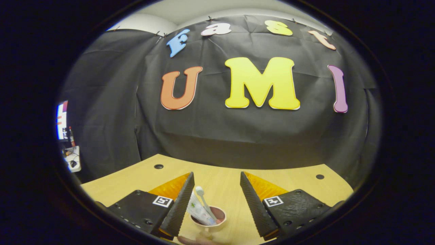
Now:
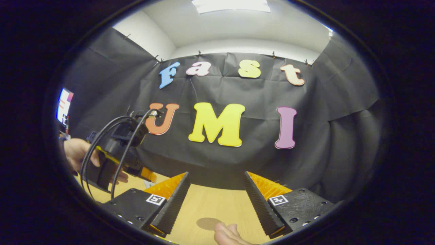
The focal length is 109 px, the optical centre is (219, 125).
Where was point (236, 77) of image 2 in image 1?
[267, 33]
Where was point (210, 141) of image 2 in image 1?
[259, 104]
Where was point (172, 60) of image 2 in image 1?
[178, 30]
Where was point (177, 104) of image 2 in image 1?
[199, 67]
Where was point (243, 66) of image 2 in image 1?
[270, 25]
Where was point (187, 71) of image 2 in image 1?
[202, 33]
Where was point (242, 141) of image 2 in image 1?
[300, 102]
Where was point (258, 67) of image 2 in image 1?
[286, 27]
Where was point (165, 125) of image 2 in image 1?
[188, 94]
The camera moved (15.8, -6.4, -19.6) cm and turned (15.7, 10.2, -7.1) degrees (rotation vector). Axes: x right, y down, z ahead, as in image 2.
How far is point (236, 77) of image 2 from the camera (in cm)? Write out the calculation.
Match in image 1: (267, 33)
Lens distortion: too large to triangulate
Depth by eye ~ 81.5 cm
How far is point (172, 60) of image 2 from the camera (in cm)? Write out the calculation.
Match in image 1: (178, 30)
Lens distortion: too large to triangulate
Depth by eye ~ 102.0 cm
